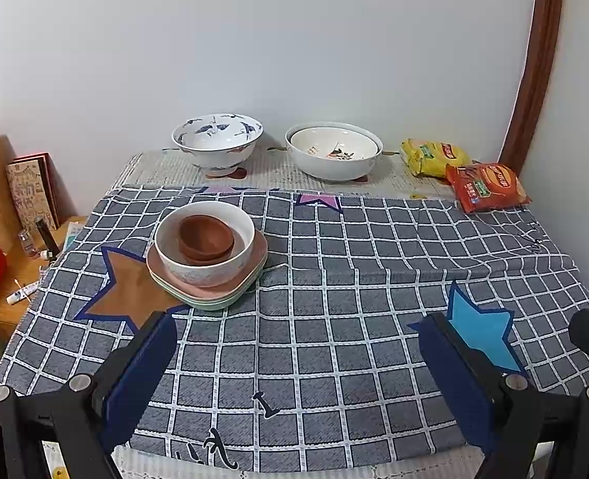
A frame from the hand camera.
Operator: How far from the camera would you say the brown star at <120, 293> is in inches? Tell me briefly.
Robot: Depth: 14.5 inches.
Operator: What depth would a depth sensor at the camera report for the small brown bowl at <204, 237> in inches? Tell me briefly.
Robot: Somewhere near 15.7 inches.
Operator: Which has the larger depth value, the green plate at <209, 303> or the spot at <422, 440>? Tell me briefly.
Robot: The green plate at <209, 303>.
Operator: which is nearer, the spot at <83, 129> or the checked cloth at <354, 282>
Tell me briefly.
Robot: Looks like the checked cloth at <354, 282>.
